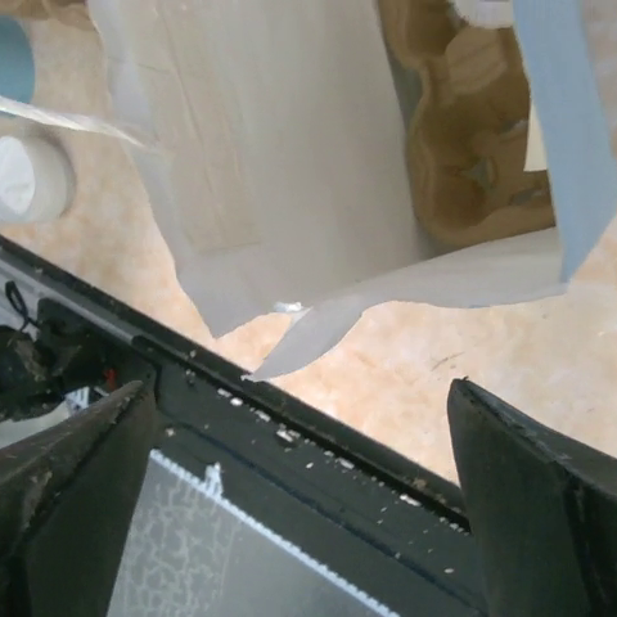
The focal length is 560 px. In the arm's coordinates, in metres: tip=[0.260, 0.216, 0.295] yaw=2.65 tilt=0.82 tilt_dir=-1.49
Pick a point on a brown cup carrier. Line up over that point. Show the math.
Brown cup carrier: at (483, 202)
Spot straight below the gripper: (510, 271)
Error right in the image ≈ -0.010 m
Error up in the image ≈ 0.048 m
Image right, in the arm's axes = (cos(yaw), sin(yaw)) = (cos(2.65), sin(2.65)) = (-0.882, 0.472)
Image up, in the arm's axes = (-sin(yaw), cos(yaw)) = (-0.472, -0.882)
Move = error right · image right + error up · image up = -0.010 · (-0.882, 0.472) + 0.048 · (-0.472, -0.882) = (-0.014, -0.047) m
Goal = tip + move = (0.260, 0.216) + (-0.014, -0.047) = (0.246, 0.169) m
Distance to move = √((-0.014)² + (-0.047)²) = 0.049 m
Lined up to begin with (within 0.02 m)? 0.049 ≥ 0.02, so no
